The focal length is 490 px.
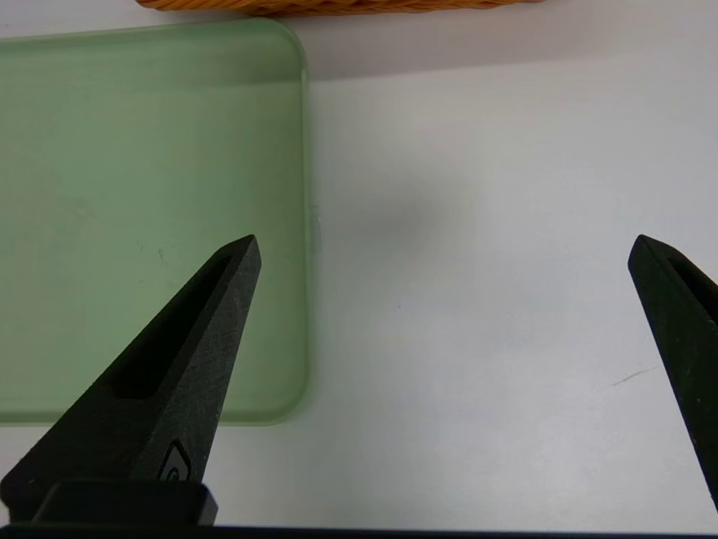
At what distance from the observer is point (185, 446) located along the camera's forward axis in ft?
0.264

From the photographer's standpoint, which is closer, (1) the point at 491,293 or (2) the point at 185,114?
(1) the point at 491,293

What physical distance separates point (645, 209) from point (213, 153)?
0.289 meters

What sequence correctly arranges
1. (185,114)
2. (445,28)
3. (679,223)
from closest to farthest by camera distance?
(679,223) < (445,28) < (185,114)

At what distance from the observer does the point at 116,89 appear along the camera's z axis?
0.359 metres

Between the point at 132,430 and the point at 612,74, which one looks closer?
the point at 132,430

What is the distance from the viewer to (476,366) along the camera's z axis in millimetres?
306

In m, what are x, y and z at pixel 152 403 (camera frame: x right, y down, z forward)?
(-0.030, 0.020, 0.074)

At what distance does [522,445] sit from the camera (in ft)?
0.978

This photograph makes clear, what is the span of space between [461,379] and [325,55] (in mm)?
236

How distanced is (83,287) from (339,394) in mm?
195

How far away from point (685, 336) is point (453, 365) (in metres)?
0.226

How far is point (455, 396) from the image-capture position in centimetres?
30.7

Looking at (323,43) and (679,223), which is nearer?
(679,223)

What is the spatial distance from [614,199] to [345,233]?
17.6 centimetres

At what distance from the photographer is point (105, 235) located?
0.354 meters

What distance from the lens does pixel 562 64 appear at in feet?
1.008

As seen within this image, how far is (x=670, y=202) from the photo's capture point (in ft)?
0.952

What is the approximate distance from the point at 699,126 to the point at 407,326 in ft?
0.743

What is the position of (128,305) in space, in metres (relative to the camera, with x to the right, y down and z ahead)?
(-0.158, 0.025, 0.348)

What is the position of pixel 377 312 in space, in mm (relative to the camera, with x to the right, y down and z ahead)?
(13, 28, 319)

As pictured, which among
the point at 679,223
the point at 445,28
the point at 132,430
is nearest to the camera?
the point at 132,430

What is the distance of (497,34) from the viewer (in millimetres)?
316
